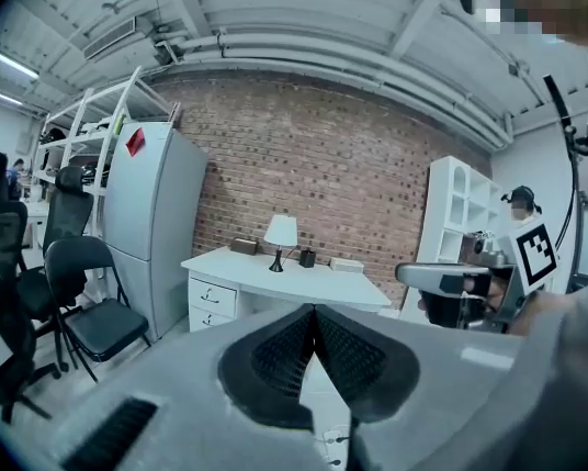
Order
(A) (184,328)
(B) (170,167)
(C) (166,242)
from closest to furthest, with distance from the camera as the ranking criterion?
1. (B) (170,167)
2. (C) (166,242)
3. (A) (184,328)

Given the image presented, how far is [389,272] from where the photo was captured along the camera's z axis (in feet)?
4.82

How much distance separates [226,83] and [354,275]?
225.6 cm

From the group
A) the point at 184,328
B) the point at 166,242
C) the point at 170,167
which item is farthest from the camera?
the point at 184,328

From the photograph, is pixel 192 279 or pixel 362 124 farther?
pixel 362 124

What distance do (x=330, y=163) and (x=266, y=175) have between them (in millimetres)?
585

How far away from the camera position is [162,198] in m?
0.92

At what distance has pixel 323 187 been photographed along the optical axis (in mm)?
1394

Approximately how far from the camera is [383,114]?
1.30m

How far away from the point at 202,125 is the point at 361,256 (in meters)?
2.00

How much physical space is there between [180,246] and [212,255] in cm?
34.9

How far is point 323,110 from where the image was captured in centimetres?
131.3

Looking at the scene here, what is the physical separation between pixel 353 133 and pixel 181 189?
1.54 metres

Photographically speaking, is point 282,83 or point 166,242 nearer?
point 166,242

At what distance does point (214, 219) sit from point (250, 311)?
851mm

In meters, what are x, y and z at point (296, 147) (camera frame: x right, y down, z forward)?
(0.012, -0.780, 1.359)

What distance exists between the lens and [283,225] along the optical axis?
1015 millimetres

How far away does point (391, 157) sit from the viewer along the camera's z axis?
4.424 feet

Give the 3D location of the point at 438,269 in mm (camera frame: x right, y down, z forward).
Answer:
(147, 38, 134)

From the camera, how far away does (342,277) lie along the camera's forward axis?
1184 millimetres

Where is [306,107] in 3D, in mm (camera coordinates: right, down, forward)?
(93, -1217, 1313)

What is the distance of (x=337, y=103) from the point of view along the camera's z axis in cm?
130.1

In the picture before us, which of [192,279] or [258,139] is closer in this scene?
[192,279]
